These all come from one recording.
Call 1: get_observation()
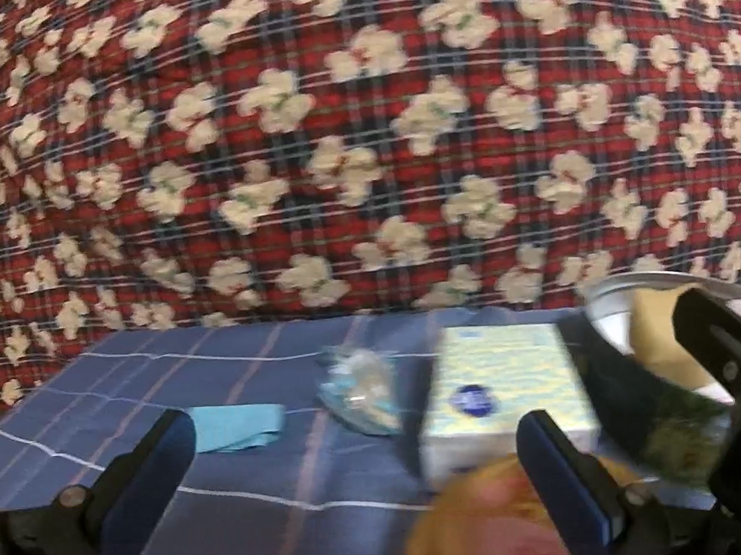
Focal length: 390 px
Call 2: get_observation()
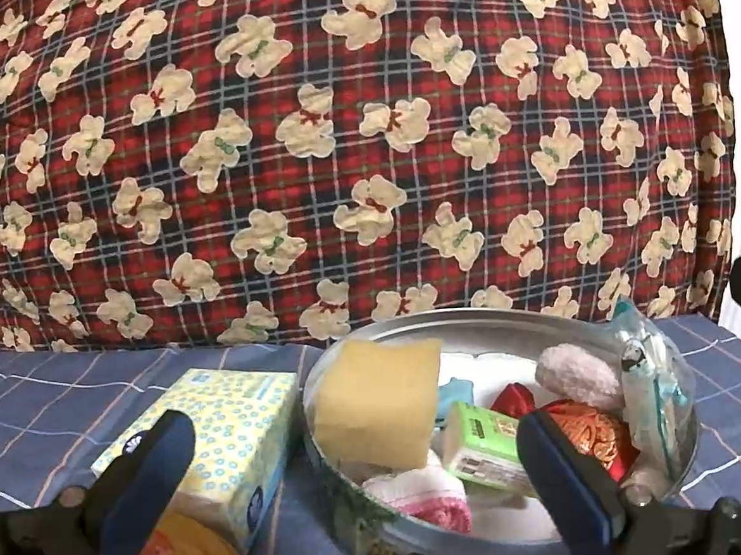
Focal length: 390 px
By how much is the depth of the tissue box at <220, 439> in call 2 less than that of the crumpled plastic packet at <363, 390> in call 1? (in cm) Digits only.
7.5
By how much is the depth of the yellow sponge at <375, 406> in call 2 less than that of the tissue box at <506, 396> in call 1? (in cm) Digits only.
2.9
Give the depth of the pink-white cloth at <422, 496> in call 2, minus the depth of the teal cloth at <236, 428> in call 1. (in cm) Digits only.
-11.1
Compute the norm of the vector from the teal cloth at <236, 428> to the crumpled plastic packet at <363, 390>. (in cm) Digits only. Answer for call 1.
9.8
